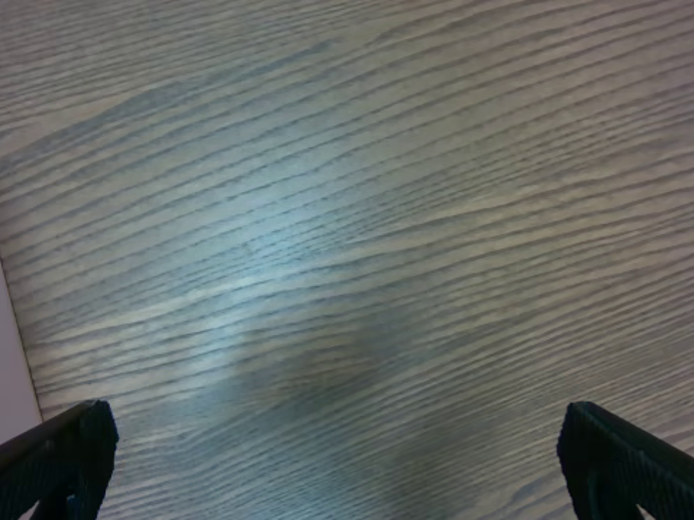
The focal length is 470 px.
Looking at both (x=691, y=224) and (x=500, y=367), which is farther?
(x=691, y=224)

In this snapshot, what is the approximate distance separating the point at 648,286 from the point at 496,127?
134 mm

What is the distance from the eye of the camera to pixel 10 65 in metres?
0.258

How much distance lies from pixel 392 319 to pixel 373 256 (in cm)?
3.8

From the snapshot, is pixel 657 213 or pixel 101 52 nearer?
pixel 101 52

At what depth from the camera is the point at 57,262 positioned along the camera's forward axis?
0.253m

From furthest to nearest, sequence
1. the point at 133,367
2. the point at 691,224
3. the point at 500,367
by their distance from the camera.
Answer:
the point at 691,224
the point at 500,367
the point at 133,367

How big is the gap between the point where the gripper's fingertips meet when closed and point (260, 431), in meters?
0.181

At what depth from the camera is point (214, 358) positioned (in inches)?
10.20

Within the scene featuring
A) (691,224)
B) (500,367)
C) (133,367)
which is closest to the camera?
(133,367)

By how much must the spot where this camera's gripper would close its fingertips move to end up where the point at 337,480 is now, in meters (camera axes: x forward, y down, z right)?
(0.167, 0.089, -0.002)

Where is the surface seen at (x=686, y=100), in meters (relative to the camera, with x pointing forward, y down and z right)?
(0.304, -0.102, 0.216)

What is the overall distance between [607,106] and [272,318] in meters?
0.245

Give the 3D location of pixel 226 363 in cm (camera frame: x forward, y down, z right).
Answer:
(26.0, 5.8, -6.8)

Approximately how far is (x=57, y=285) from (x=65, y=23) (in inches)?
5.97

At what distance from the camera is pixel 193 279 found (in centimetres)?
26.1

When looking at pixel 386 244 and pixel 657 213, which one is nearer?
pixel 386 244

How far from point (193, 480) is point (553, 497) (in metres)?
0.206

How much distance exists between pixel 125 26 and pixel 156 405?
218mm

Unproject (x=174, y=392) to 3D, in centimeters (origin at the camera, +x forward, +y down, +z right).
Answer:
(25.5, 7.3, -9.6)

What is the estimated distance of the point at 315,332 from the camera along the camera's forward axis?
0.267 meters

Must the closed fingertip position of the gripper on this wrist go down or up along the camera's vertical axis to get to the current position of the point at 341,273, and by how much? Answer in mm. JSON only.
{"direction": "up", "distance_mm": 27}

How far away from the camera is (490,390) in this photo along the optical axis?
0.276 m

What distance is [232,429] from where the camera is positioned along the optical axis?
258 millimetres

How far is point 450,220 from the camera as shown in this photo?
28.0 centimetres

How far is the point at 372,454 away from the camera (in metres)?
0.265

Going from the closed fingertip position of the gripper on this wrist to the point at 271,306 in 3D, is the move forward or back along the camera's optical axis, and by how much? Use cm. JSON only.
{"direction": "forward", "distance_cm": 17.0}
